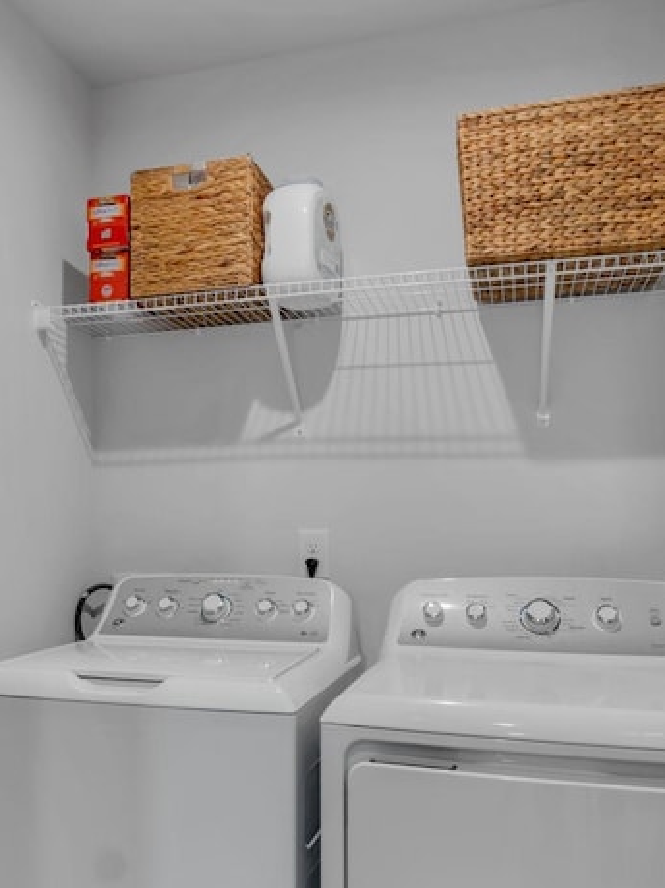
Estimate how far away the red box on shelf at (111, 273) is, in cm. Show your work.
Edges: (109, 250), (109, 303)
Real size ≈ 12.7 cm
Apparent size = 303 − 250 = 53 px
Focal length ≈ 930 px
Depth = focal length × real size / apparent size = 930 × 12.7 / 53 = 222.8 cm
